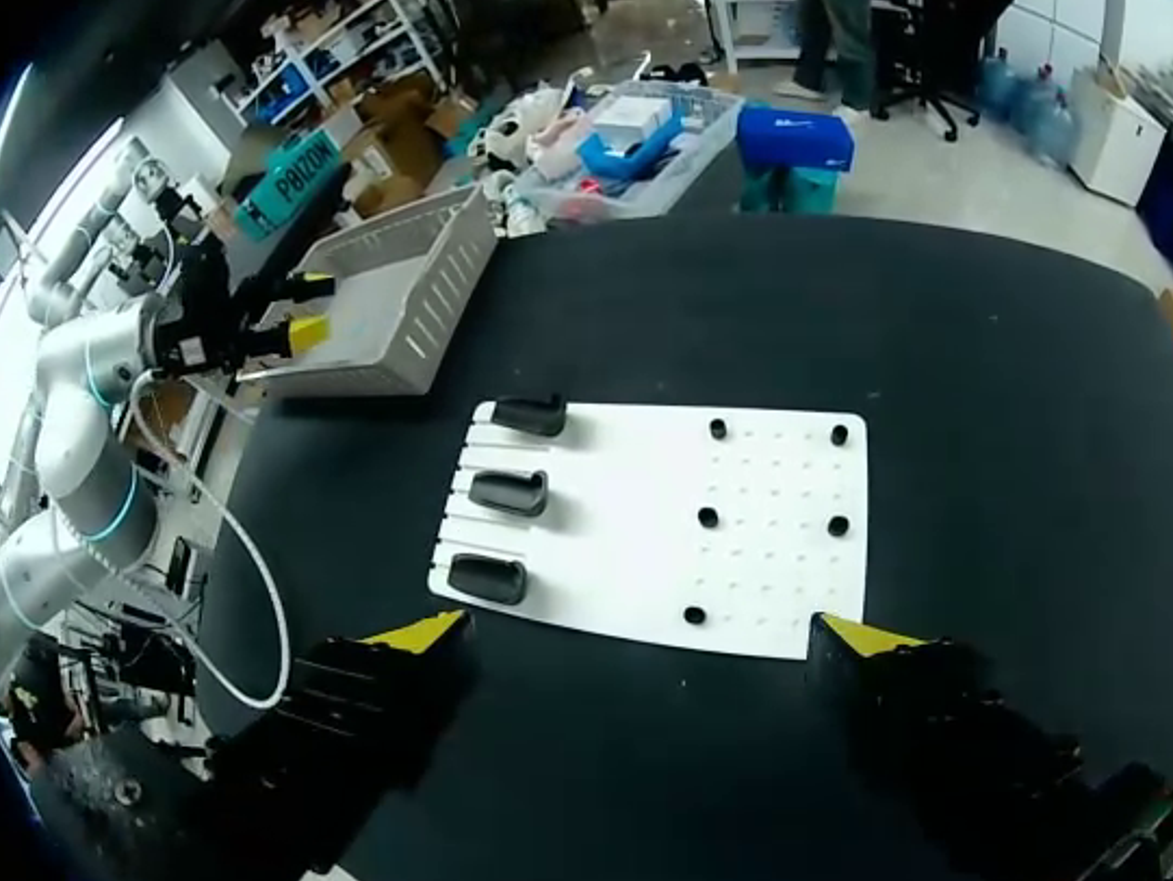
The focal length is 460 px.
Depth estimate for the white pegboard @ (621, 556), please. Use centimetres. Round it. About 29 cm from the camera.
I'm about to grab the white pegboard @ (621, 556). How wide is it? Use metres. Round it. Best guess: 0.16 m.
